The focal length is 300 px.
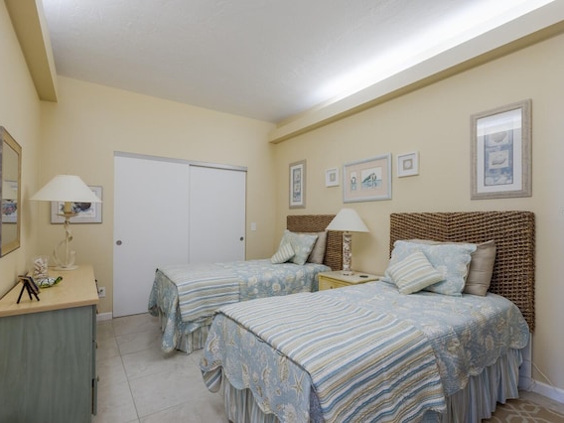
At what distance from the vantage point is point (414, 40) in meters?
2.54

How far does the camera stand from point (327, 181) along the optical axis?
12.7ft

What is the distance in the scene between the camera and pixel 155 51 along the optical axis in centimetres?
274

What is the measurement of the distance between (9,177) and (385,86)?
3.13m

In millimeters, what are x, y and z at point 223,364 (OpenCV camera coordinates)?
(-328, 865, 1694)

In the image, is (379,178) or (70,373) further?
(379,178)

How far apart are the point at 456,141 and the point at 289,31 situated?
5.46ft

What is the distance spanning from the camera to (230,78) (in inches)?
129

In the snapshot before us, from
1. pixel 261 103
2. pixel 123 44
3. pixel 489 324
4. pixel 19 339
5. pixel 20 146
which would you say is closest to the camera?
pixel 19 339

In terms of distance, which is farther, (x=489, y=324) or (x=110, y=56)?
(x=110, y=56)

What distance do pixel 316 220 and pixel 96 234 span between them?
2644mm

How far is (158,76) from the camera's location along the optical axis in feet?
10.7

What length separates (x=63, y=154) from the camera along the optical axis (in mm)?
3300

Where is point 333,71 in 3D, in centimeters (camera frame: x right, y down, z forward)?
(53, -144, 311)

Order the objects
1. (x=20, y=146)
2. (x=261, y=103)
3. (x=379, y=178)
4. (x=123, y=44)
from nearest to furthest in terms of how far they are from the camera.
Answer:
(x=20, y=146) → (x=123, y=44) → (x=379, y=178) → (x=261, y=103)

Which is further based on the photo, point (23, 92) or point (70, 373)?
point (23, 92)

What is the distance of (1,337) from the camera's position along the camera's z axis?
143 cm

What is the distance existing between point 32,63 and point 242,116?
8.33 feet

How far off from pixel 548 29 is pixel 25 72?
3.82 m

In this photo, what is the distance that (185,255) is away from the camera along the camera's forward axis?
4046 mm

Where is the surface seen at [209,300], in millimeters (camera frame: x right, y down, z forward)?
(-657, 800, 2703)

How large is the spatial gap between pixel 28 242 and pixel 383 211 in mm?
3366

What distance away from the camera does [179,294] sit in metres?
2.57
